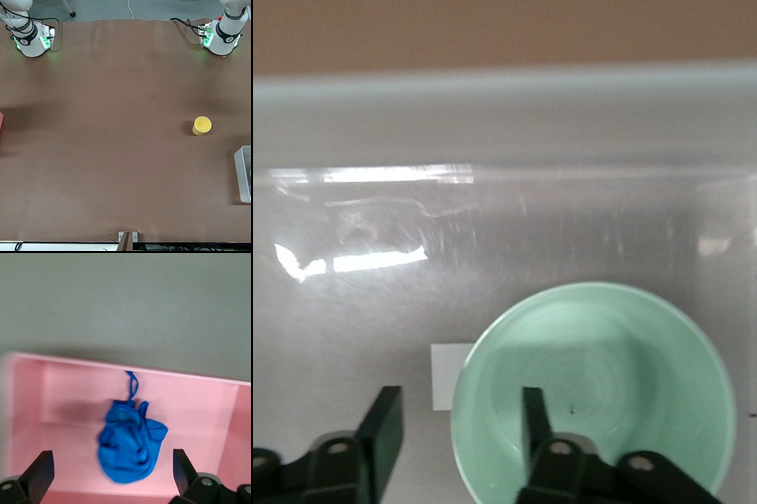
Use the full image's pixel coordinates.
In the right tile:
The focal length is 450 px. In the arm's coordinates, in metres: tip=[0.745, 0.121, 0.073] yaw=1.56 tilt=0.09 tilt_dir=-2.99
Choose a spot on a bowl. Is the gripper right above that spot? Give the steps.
Bowl: at (623, 382)
Spot straight below the gripper: (468, 392)
Gap right in the image: about 0.080 m
Gap up in the image: about -0.003 m
Image right, in the arm's axes = (cos(yaw), sin(yaw)) = (cos(1.56), sin(1.56)) = (0.011, 1.000)
Image up, in the arm's axes = (-sin(yaw), cos(yaw)) = (-1.000, 0.011)
Move = gap right * image right + gap up * image up = 0.080 * (0.011, 1.000) + (-0.003) * (-1.000, 0.011) = (0.004, 0.080) m
New position = tip + move = (0.745, 0.121) + (0.004, 0.080) = (0.749, 0.201) m
Distance to move = sqrt(0.004^2 + 0.080^2) = 0.080 m
Lined up (within 0.02 m)? 0.080 >= 0.02, so no
